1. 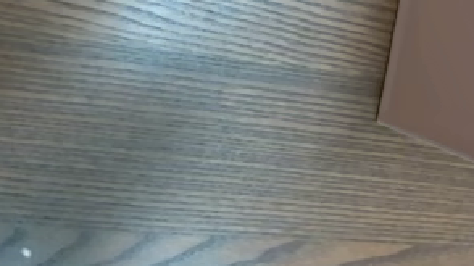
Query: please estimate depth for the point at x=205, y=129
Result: 25.7 centimeters
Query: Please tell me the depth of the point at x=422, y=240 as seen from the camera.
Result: 30.8 centimeters
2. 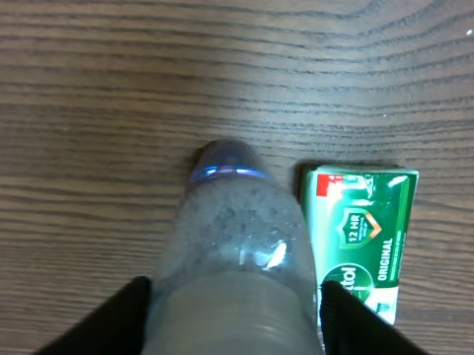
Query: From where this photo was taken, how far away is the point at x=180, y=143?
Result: 17.5 centimeters
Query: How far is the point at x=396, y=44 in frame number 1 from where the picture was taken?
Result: 27.0 centimeters
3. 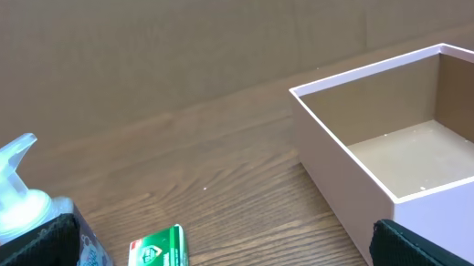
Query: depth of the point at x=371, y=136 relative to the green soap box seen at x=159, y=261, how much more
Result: 11.5 centimeters
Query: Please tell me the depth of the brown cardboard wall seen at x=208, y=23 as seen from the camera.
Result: 54.6 centimeters
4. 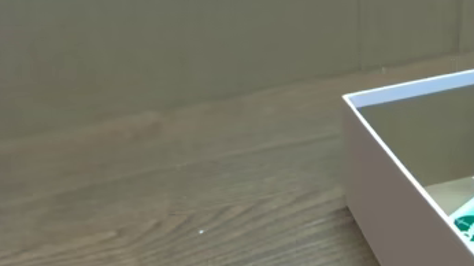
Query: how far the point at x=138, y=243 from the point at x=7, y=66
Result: 33.2 centimeters
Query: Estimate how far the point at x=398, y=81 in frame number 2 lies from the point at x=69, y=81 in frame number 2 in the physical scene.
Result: 17.4 centimeters
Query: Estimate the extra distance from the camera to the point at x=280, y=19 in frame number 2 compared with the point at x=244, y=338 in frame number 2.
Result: 10.0 centimeters
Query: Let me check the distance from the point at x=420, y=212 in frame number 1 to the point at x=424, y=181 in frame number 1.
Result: 1.8 centimeters
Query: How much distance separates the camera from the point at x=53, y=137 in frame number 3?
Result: 59.6 centimeters
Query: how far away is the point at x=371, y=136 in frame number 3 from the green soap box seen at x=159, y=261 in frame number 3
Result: 29.1 centimeters
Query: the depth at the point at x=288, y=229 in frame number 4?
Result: 36.2 centimeters
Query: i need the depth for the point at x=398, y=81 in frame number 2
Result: 17.1 centimeters
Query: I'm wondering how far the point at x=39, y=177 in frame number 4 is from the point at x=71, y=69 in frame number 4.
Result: 15.2 centimeters
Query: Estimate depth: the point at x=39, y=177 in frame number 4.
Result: 50.6 centimeters
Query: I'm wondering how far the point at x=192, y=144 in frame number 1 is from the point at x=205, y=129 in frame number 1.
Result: 0.9 centimeters
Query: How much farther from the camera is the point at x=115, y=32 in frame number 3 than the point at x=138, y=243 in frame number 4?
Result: 14.3 centimeters
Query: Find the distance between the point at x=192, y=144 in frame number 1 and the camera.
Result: 25.6 centimeters
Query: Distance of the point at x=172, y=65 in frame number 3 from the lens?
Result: 57.1 centimeters
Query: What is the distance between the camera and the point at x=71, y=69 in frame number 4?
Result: 58.0 centimeters
